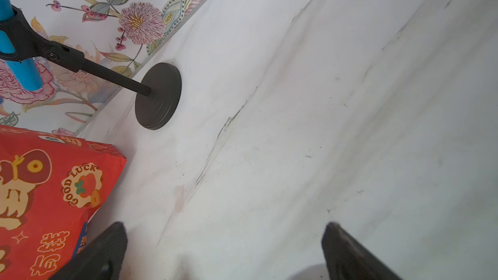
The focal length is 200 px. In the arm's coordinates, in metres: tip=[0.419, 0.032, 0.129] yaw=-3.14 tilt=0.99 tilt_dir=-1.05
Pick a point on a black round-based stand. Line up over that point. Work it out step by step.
Black round-based stand: pixel (158, 94)
Going straight down, the gripper lands at: (298, 215)
Gap right in the picture ≈ -0.203 m
Gap up in the picture ≈ 0.166 m
Picture right, in the arm's axes = (cos(yaw), sin(yaw)) = (cos(-3.14), sin(-3.14)) = (-1.000, -0.002)
Picture up, in the arm's axes = (-sin(yaw), cos(yaw)) = (0.002, -1.000)
Move = gap right · picture right + gap up · picture up = -0.203 · (-1.000, -0.002) + 0.166 · (0.002, -1.000) = (0.203, -0.166) m
Target = tip + move = (0.419, 0.032) + (0.203, -0.166) = (0.622, -0.134) m
Distance to move = √(0.203² + (-0.166)²) = 0.262 m
Lined up to begin with (within 0.02 m)? 0.262 ≥ 0.02, so no
